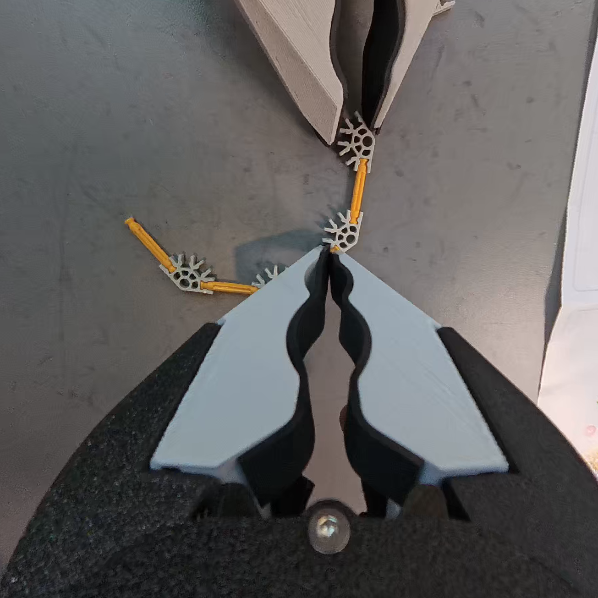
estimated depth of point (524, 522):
5.4 centimetres
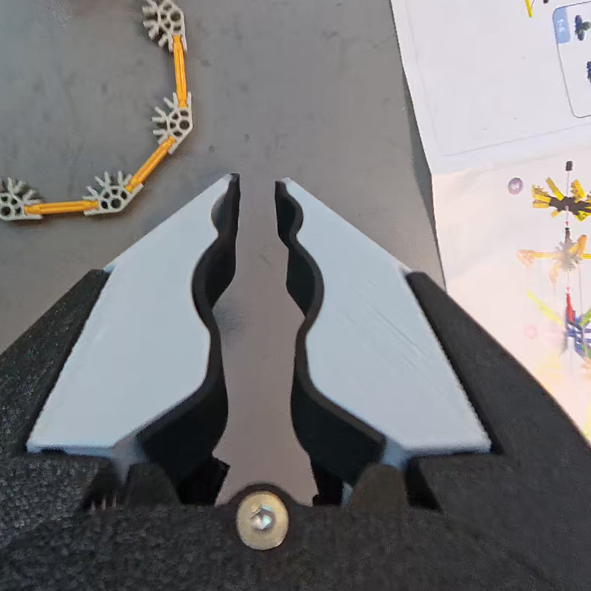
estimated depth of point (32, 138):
14.8 centimetres
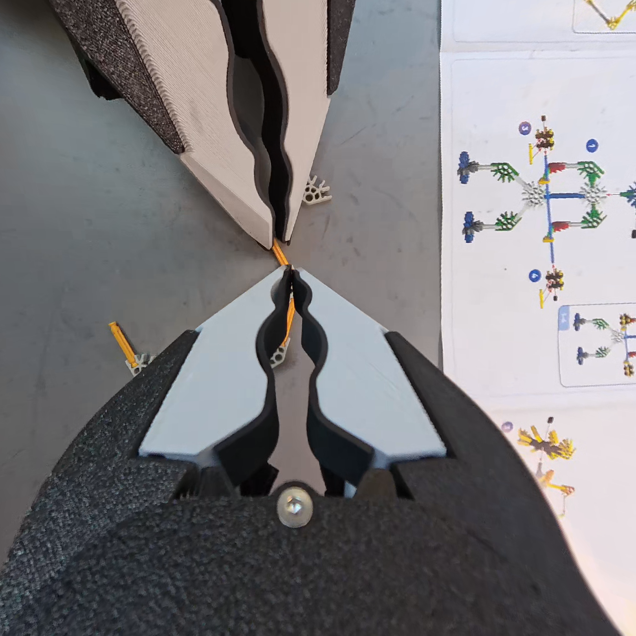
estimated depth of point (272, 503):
5.4 centimetres
